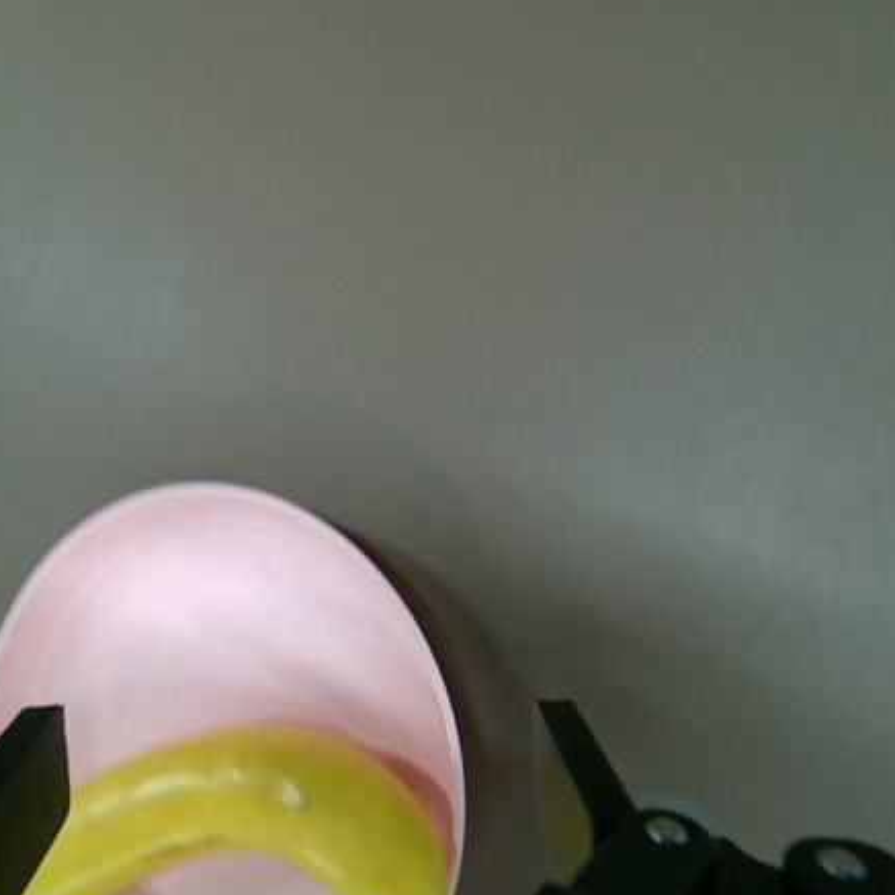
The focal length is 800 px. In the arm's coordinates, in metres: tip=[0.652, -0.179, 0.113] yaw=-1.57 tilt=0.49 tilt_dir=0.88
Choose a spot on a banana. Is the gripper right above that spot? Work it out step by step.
Banana: pixel (300, 793)
Where the gripper would land: (433, 666)
Gap right in the picture ~ -0.034 m
Gap up in the picture ~ -0.034 m
Picture right, in the arm's axes = (cos(yaw), sin(yaw)) = (cos(-1.57), sin(-1.57)) = (0.001, -1.000)
Picture up, in the arm's axes = (-sin(yaw), cos(yaw)) = (1.000, 0.001)
Move = gap right * picture right + gap up * picture up = -0.034 * (0.001, -1.000) + (-0.034) * (1.000, 0.001) = (-0.034, 0.034) m
Goal = tip + move = (0.652, -0.179) + (-0.034, 0.034) = (0.618, -0.145) m
Distance to move = sqrt((-0.034)**2 + 0.034**2) = 0.048 m
Lined up (within 0.02 m)? 0.048 >= 0.02, so no
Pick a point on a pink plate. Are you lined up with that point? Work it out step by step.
Pink plate: pixel (199, 607)
Where the gripper would land: (433, 666)
Gap right in the picture ~ -0.096 m
Gap up in the picture ~ 0.018 m
Picture right, in the arm's axes = (cos(yaw), sin(yaw)) = (cos(-1.57), sin(-1.57)) = (0.001, -1.000)
Picture up, in the arm's axes = (-sin(yaw), cos(yaw)) = (1.000, 0.001)
Move = gap right * picture right + gap up * picture up = -0.096 * (0.001, -1.000) + 0.018 * (1.000, 0.001) = (0.018, 0.096) m
Goal = tip + move = (0.652, -0.179) + (0.018, 0.096) = (0.670, -0.083) m
Distance to move = sqrt(0.018**2 + 0.096**2) = 0.098 m
Lined up (within 0.02 m)? 0.098 >= 0.02, so no
